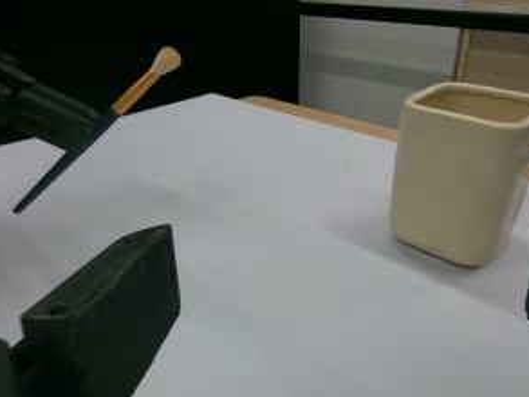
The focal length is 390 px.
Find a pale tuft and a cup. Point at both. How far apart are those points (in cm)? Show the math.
Pale tuft: at (167, 60), depth ≈ 23.6 cm
Cup: at (468, 170), depth ≈ 23.7 cm
Offset across the image ≈ 19.4 cm
Depth offset = 23.7 - 23.6 = 0.1 cm
Distance = √(offset across the image² + depth offset²) = √(19.4² + 0.1²) = 19.4 cm
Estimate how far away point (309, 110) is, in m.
0.662
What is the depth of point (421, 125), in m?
0.246
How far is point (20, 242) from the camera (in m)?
0.304
